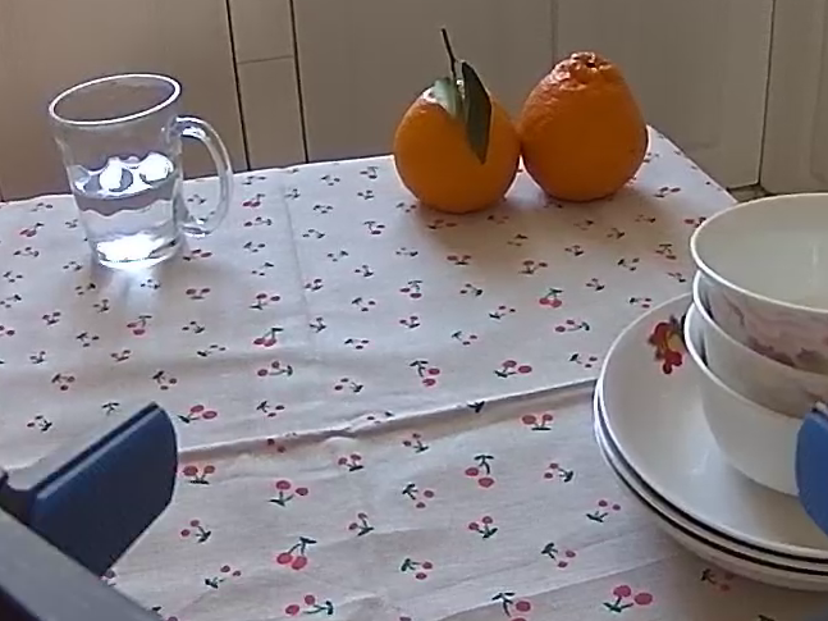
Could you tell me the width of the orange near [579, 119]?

78 mm

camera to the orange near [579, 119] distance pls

579 mm

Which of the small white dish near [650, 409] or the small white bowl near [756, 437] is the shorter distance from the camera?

the small white bowl

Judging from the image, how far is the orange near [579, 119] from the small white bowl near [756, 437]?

302 mm

